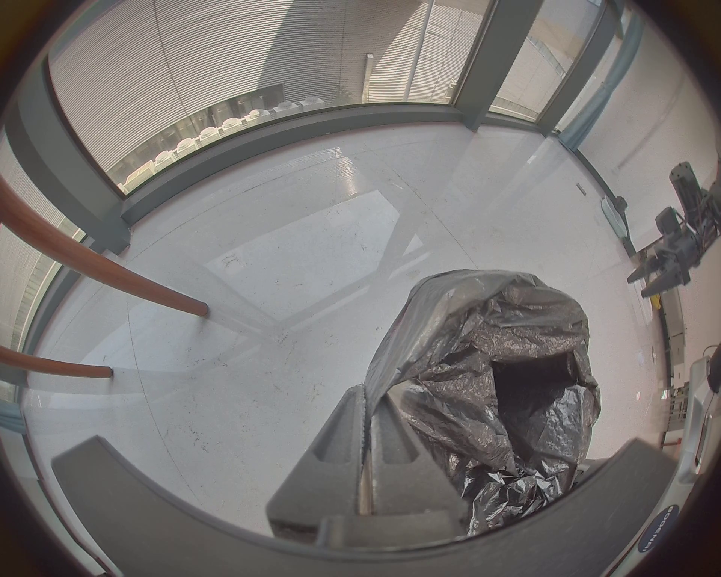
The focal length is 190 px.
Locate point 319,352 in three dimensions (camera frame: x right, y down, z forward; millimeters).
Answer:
(-71, 111, 327)

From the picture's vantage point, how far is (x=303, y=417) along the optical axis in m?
0.286

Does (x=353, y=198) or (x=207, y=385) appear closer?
(x=207, y=385)

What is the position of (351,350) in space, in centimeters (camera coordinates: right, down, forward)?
(-1.5, 10.9, 33.5)

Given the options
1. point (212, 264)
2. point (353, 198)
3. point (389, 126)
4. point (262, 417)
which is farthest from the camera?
point (389, 126)

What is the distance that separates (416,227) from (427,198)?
116 millimetres

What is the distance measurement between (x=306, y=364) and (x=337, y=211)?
1.087ft

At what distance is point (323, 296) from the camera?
362 mm

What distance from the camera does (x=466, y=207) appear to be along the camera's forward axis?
1.635 feet

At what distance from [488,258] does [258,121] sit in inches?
30.61

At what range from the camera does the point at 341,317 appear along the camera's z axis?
1.158ft

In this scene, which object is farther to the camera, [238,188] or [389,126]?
[389,126]

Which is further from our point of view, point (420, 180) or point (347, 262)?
point (420, 180)

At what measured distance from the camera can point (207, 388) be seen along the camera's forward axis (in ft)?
0.898

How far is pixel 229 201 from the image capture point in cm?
41.3

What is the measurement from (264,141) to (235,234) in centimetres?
31.3

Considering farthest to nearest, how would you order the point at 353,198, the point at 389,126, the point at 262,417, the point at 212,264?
the point at 389,126 → the point at 353,198 → the point at 212,264 → the point at 262,417

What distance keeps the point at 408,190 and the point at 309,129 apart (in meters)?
0.364

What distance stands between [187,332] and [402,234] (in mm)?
502

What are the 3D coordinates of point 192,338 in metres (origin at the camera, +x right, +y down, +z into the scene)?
(-0.323, 0.097, 0.298)

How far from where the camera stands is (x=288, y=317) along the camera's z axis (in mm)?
340

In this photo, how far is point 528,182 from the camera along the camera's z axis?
0.642 metres

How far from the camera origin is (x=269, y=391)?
11.52 inches
